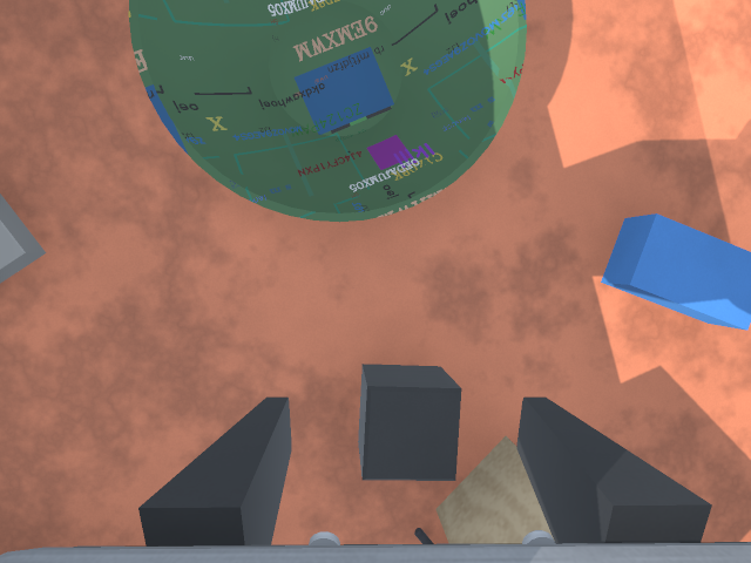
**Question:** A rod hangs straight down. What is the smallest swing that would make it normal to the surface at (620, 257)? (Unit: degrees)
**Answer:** About 90 degrees

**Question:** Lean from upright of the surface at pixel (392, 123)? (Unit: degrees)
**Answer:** About 50 degrees

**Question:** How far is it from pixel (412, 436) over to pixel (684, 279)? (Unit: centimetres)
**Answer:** About 14 centimeters

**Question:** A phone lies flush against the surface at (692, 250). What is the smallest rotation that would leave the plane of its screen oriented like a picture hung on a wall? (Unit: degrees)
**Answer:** About 90 degrees

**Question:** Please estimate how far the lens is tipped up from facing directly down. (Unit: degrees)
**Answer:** About 6 degrees

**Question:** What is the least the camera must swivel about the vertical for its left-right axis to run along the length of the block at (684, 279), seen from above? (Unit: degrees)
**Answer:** About 20 degrees

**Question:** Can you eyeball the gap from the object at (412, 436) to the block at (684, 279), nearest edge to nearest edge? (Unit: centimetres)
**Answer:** About 9 centimeters

